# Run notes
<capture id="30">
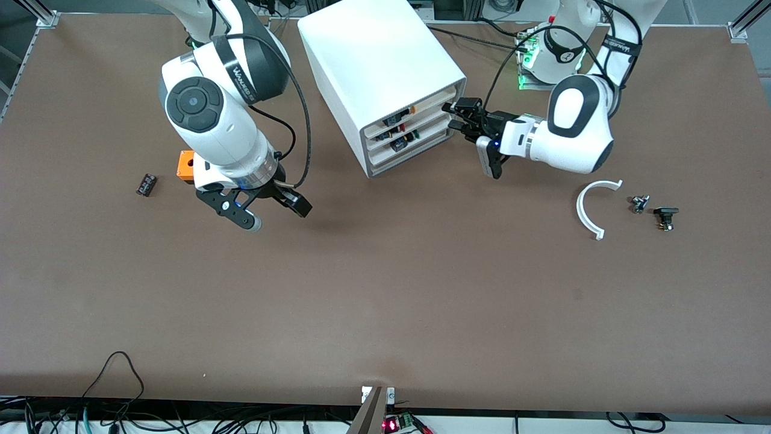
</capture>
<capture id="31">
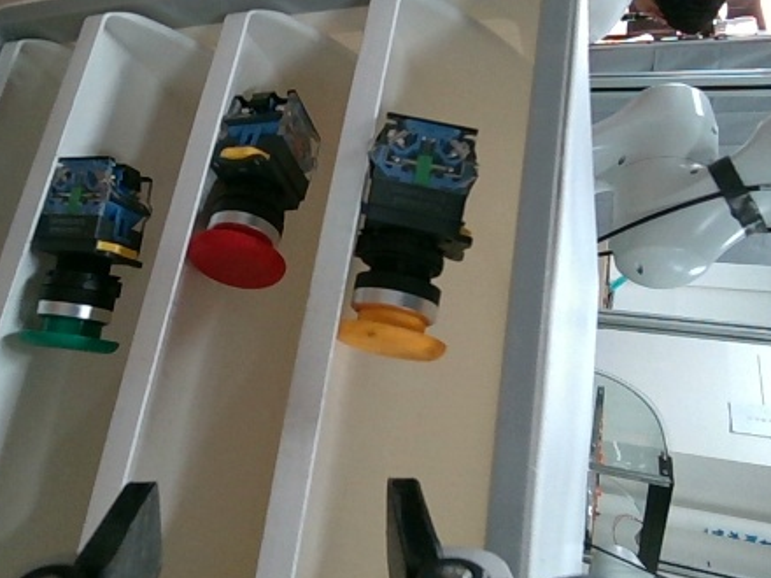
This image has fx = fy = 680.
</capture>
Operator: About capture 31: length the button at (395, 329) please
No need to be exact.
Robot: It's about 0.03 m long.
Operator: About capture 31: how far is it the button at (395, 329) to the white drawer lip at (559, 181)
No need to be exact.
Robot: Close to 0.07 m.
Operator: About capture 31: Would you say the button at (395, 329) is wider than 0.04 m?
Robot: No
